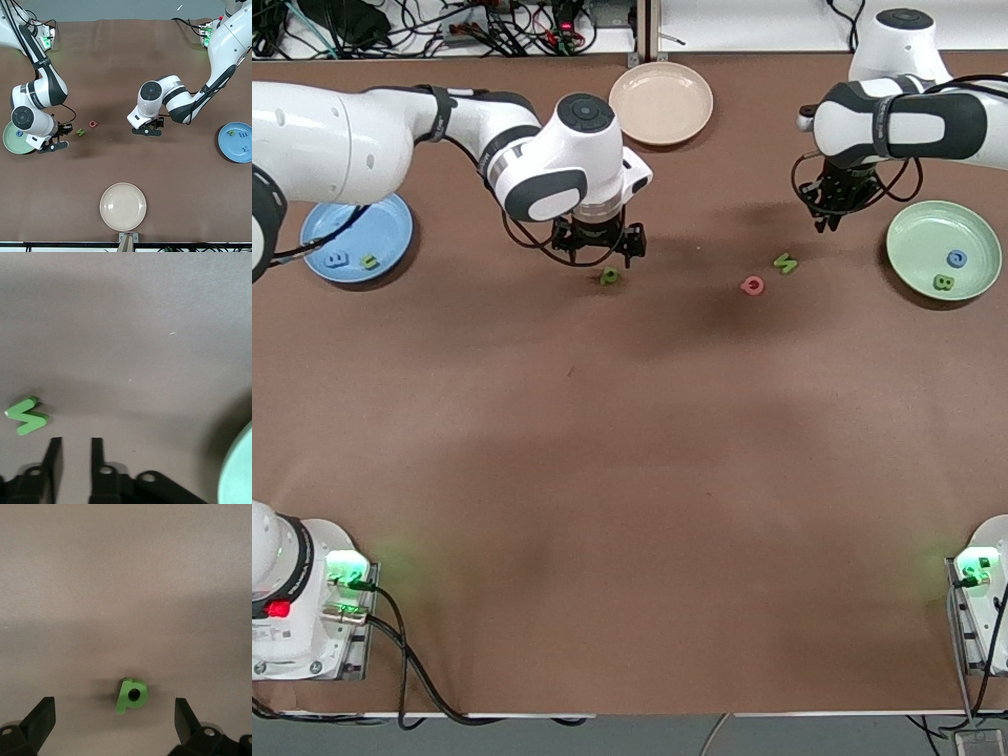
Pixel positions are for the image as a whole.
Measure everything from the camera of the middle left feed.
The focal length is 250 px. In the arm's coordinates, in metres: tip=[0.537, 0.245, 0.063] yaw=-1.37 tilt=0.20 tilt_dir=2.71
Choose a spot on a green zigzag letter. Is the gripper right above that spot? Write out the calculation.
Green zigzag letter: at (27, 417)
Spot straight below the gripper: (88, 406)
Error right in the picture ≈ -0.055 m
Error up in the picture ≈ -0.009 m
Picture right, in the arm's axes = (cos(yaw), sin(yaw)) = (cos(-1.37), sin(-1.37)) = (0.199, -0.980)
Picture up, in the arm's axes = (-sin(yaw), cos(yaw)) = (0.980, 0.199)
Move = error right × picture right + error up × picture up = -0.055 × (0.199, -0.980) + (-0.009) × (0.980, 0.199) = (-0.020, 0.052) m
Goal = tip + move = (0.537, 0.245) + (-0.020, 0.052) = (0.517, 0.297) m
Distance to move = √((-0.020)² + 0.052²) = 0.056 m
Lined up (within 0.02 m)? 0.056 ≥ 0.02, so no
